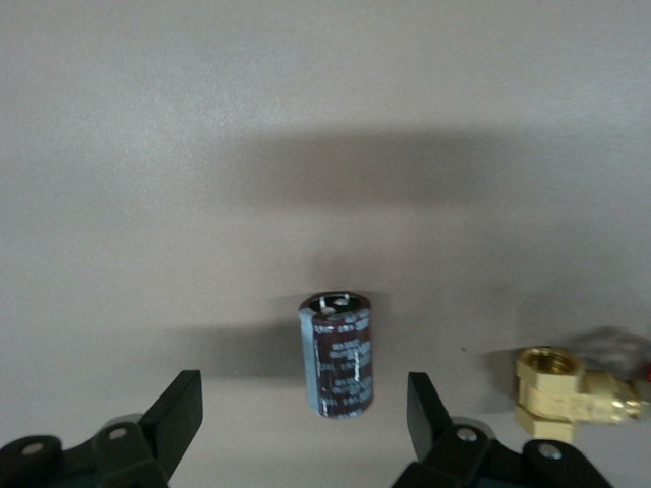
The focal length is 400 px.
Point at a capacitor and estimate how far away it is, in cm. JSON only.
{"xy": [339, 354], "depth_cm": 15.9}
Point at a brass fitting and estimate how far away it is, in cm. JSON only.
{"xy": [550, 391], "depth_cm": 16.7}
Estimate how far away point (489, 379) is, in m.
0.191
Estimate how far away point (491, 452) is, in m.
0.104
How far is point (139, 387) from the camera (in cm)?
19.4
